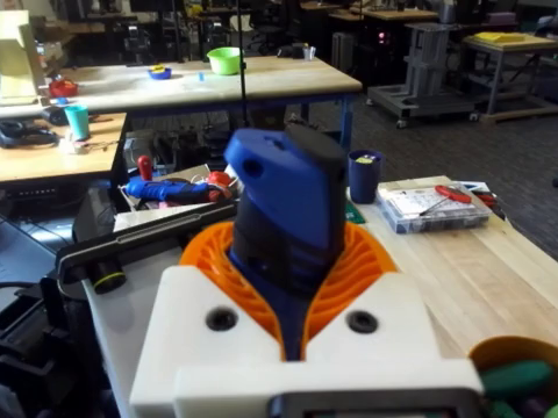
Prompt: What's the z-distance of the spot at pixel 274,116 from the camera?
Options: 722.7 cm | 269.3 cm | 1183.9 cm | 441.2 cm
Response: 269.3 cm

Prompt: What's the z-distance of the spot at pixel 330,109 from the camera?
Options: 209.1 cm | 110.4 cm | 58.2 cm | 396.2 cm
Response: 396.2 cm

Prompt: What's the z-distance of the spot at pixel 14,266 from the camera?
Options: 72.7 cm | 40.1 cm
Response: 72.7 cm

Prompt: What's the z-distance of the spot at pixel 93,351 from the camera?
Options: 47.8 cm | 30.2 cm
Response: 30.2 cm

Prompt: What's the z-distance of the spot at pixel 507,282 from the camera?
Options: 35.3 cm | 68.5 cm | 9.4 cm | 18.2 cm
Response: 68.5 cm

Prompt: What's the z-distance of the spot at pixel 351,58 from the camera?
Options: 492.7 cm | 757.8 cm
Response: 492.7 cm

